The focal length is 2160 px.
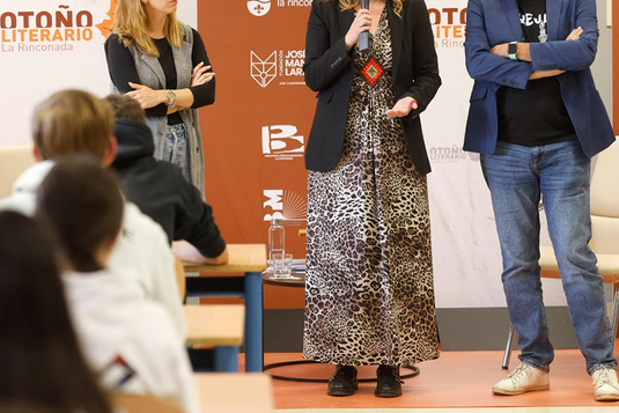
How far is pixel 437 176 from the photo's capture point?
498 inches

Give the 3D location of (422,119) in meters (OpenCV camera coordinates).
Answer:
(0.66, -0.51, 12.59)

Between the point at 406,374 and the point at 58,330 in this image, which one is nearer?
the point at 58,330

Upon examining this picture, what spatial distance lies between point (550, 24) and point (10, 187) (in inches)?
96.3

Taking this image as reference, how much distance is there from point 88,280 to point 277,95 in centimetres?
936

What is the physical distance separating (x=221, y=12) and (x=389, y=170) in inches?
148

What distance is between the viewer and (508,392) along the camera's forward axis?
9470 millimetres

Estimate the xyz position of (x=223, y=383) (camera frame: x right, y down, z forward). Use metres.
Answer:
(-0.16, 0.34, 4.15)

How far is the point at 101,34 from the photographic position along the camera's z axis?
41.3 feet

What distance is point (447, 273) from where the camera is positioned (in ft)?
41.6

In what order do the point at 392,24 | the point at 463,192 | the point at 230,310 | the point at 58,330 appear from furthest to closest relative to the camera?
the point at 463,192 → the point at 392,24 → the point at 230,310 → the point at 58,330

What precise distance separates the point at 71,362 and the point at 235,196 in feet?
35.1

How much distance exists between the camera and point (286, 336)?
12.0 meters

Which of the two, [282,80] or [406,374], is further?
[282,80]

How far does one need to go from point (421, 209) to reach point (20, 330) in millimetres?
7346

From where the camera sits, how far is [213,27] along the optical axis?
1274 centimetres

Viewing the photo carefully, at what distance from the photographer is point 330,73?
29.5 feet

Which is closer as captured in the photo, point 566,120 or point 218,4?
point 566,120

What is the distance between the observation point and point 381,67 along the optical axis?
914 cm

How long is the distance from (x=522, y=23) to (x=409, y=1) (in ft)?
1.71

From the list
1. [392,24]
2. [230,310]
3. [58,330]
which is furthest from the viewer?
[392,24]

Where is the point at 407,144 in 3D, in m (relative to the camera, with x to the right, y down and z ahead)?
(0.42, -0.26, 9.14)

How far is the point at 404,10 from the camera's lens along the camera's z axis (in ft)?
30.3
